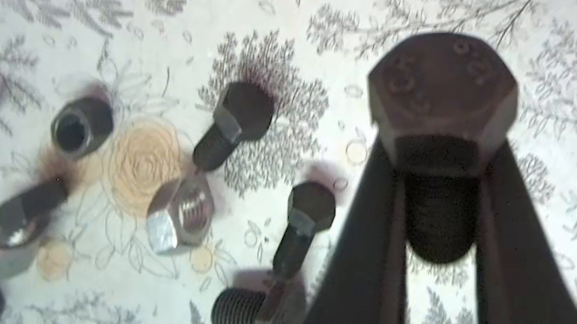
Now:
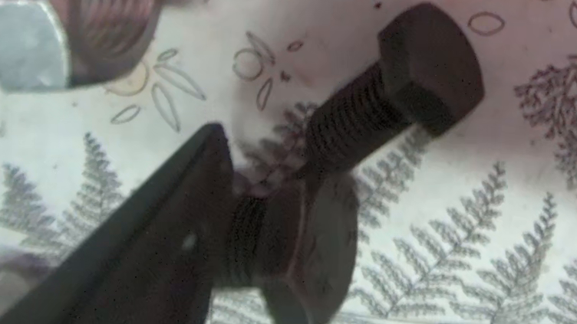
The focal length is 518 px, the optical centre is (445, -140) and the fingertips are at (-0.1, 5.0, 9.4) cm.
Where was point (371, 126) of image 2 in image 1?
[297, 249]
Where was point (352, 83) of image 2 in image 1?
[286, 228]
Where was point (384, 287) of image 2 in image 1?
out of view
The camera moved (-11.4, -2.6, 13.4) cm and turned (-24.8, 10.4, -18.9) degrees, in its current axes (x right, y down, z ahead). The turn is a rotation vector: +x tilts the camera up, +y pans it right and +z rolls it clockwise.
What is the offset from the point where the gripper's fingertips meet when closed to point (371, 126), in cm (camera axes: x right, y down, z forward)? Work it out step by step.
Same point in image 1: (297, 249)
Lens distortion: small
With the camera's turn undone = (297, 249) rotated by (24.8, -10.4, 18.9) degrees = (150, -81)
Disparity in x = 150 − 371 = -221 px
Pixels from centre = 150 − 445 = -295 px
Depth = (focal length × move right − pixels from centre × move ahead) / disparity = (518 × (-11.4) − (-295) × 13.4) / (-221) = (-5905.2 − (-3953)) / (-221) = -1952.2 / (-221) = 8.8 cm
Right of the camera ≈ -1.3 cm
Down from the camera ≈ 4.3 cm
From the fingertips = (right, down, depth) − fingertips = (-1.3, 4.3, 8.8) − (-0.1, 5.0, 9.4) = (-1.2, -0.7, -0.6) cm
Would closing now pinch that exact spot? yes
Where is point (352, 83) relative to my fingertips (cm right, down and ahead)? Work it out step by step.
Same point in image 1: (286, 228)
Lens distortion: small
With the camera's turn undone = (286, 228) rotated by (24.8, -10.4, 18.9) degrees = (142, -99)
Disparity in x = 142 − 352 = -210 px
Pixels from centre = 142 − 445 = -303 px
Depth = (focal length × move right − pixels from centre × move ahead) / disparity = (518 × (-11.4) − (-303) × 13.4) / (-210) = (-5905.2 − (-4060.2)) / (-210) = -1845 / (-210) = 8.8 cm
Right of the camera ≈ -1.6 cm
Down from the camera ≈ 3.5 cm
From the fingertips = (right, down, depth) − fingertips = (-1.6, 3.5, 8.8) − (-0.1, 5.0, 9.4) = (-1.5, -1.5, -0.6) cm
Would closing now pinch that exact spot? maybe
